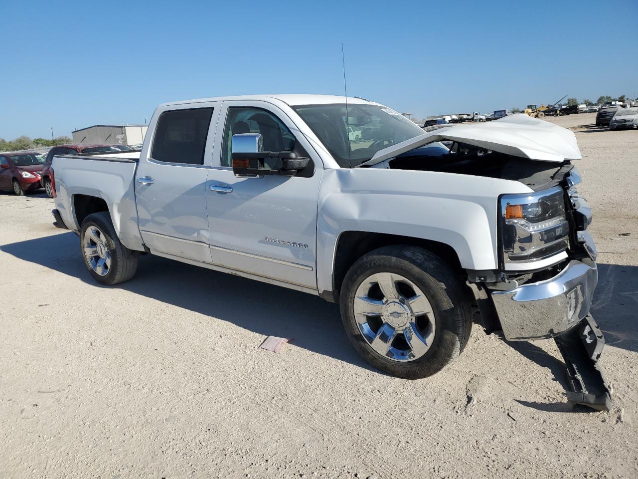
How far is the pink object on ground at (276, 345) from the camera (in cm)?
421.1
